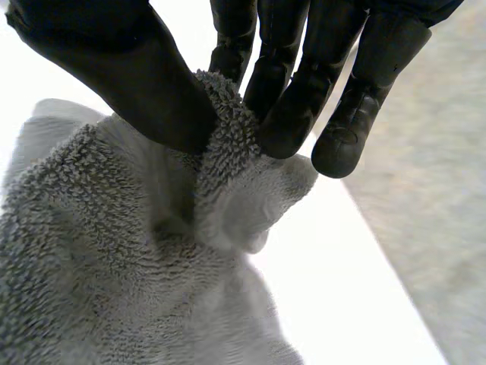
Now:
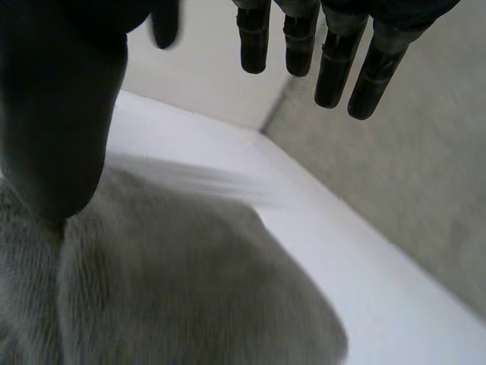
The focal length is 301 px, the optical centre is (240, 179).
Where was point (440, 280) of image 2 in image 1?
[423, 315]
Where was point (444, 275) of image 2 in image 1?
[430, 313]
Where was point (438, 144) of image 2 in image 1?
[480, 179]
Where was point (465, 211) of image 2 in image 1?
[480, 258]
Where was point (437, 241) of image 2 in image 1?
[437, 277]
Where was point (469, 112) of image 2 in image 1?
out of view
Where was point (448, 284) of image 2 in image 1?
[430, 323]
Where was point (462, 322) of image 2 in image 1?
out of view
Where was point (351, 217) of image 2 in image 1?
[357, 223]
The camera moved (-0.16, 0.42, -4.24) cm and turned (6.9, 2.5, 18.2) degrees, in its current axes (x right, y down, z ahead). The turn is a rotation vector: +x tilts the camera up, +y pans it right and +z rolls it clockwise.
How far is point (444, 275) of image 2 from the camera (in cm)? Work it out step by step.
Same point in image 1: (430, 313)
Lens distortion: small
With the camera's turn undone = (430, 313) rotated by (-6.9, -2.5, -18.2) degrees = (459, 286)
Shift in x = 459 - 444 = 15 px
Pixels from centre = 459 - 240 = 219 px
Depth = (focal length × move right - pixels from centre × move ahead) / shift = (301 × (-0.16) - 219 × (-4.24)) / 15 = (-48.16 - (-928.56)) / 15 = 880.4 / 15 = 58.7 cm
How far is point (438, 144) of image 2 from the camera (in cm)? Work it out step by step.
Same point in image 1: (480, 179)
Lens distortion: small
With the camera's turn undone = (480, 179) rotated by (-6.9, -2.5, -18.2) degrees = (452, 144)
Shift in x = 452 - 438 = 14 px
Pixels from centre = 452 - 240 = 212 px
Depth = (focal length × move right - pixels from centre × move ahead) / shift = (301 × (-0.16) - 212 × (-4.24)) / 14 = (-48.16 - (-898.88)) / 14 = 850.72 / 14 = 60.8 cm
